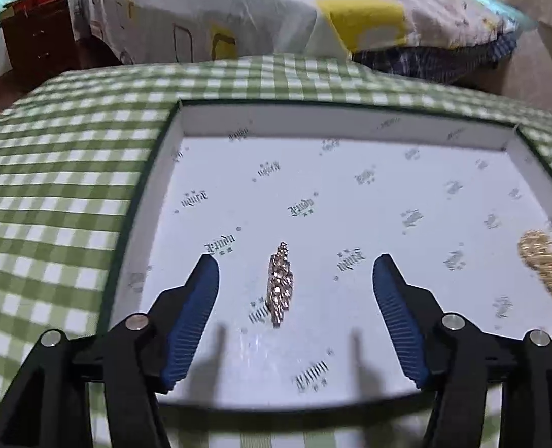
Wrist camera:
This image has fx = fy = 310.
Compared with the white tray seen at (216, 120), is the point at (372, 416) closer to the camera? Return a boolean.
True
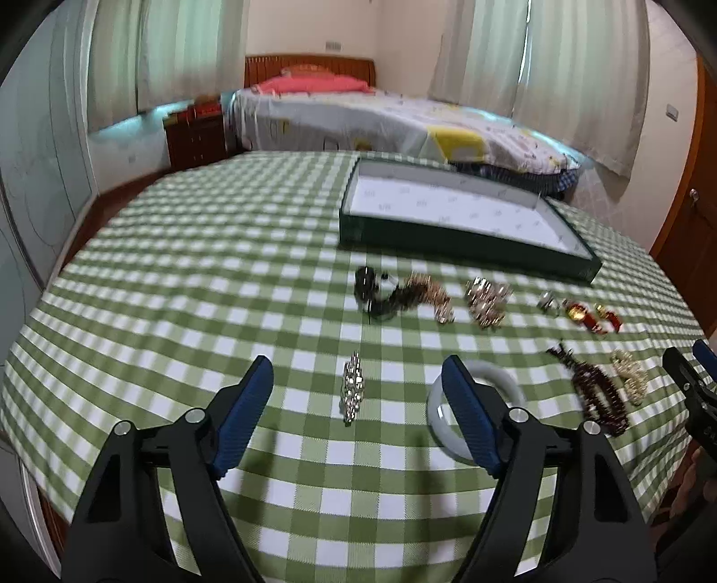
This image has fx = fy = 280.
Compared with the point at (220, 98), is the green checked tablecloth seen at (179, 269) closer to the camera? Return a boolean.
True
